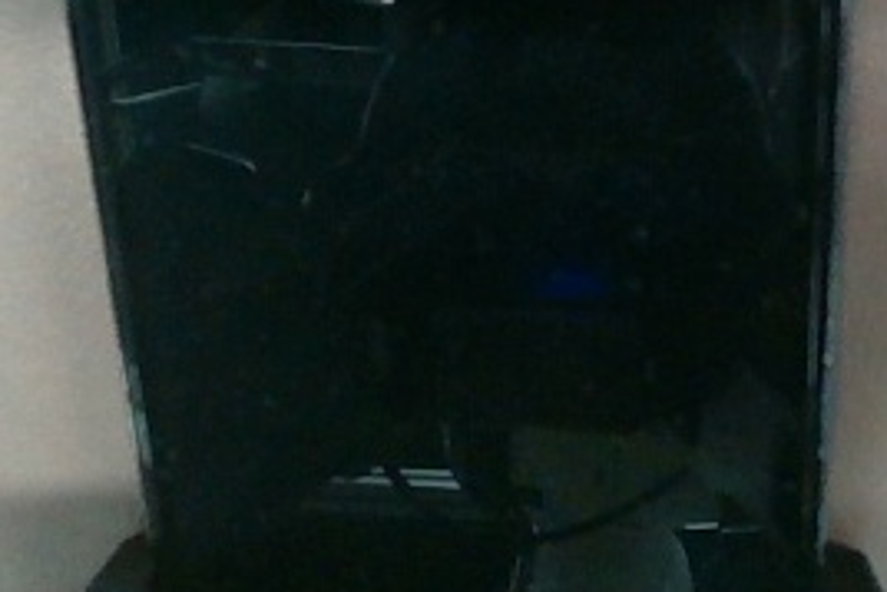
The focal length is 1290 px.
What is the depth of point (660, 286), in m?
0.122
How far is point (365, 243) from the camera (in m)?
0.121
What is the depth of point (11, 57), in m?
0.127
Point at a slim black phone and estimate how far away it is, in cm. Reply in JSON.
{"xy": [468, 183], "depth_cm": 11.9}
